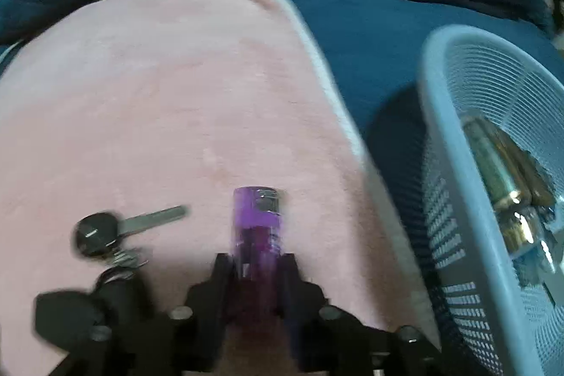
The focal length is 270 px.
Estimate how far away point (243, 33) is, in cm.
18.4
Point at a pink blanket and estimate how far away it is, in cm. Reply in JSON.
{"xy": [190, 87], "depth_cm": 16.3}
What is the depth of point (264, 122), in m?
0.145
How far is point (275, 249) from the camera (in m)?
0.116
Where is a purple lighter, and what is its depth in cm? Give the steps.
Location: (257, 205)
Edge pixels: (234, 255), (277, 257)
Size in pixels = √((277 - 234)² + (257 - 255)²) = 43 px
Physical size ≈ 1.9 cm
Distance = focal length · physical size / size in pixels = 270 · 1.9 / 43 = 11.9 cm
